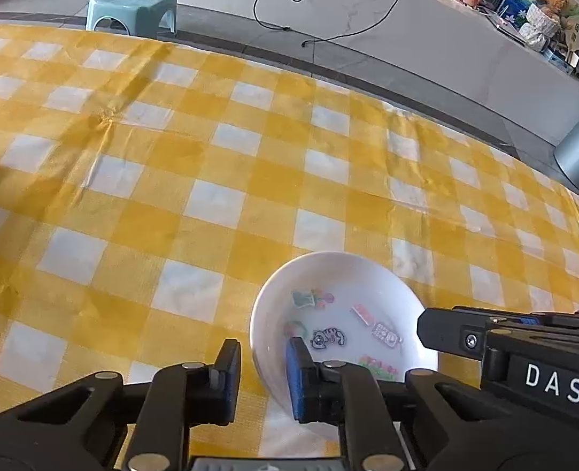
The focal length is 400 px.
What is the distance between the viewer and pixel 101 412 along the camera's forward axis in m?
0.07

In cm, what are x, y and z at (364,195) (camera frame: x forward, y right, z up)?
(25.6, 4.9, 2.6)

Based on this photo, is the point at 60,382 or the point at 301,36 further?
the point at 301,36

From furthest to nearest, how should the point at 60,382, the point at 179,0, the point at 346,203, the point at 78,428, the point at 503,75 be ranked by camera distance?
the point at 503,75 > the point at 179,0 > the point at 346,203 > the point at 60,382 > the point at 78,428

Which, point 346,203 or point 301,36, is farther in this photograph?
point 301,36

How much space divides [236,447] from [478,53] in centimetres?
143.7

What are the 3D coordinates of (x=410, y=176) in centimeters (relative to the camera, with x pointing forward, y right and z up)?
(28.4, 9.0, 4.3)

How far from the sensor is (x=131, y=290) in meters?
0.17

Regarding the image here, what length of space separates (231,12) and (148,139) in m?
1.14

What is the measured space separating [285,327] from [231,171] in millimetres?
103

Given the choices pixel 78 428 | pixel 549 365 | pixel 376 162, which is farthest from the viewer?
pixel 376 162

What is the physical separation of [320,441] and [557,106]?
5.441ft

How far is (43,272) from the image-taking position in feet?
0.54

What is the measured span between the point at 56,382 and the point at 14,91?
212 mm

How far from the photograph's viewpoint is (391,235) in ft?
0.80

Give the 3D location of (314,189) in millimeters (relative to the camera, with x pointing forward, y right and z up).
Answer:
(246, 15, 29)

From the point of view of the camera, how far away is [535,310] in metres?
0.25

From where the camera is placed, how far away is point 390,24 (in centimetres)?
115.2

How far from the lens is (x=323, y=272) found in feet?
0.64

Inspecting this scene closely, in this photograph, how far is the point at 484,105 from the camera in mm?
1338

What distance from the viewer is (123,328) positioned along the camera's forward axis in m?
0.16

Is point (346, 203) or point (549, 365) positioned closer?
point (549, 365)

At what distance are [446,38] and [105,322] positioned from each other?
136.8 centimetres
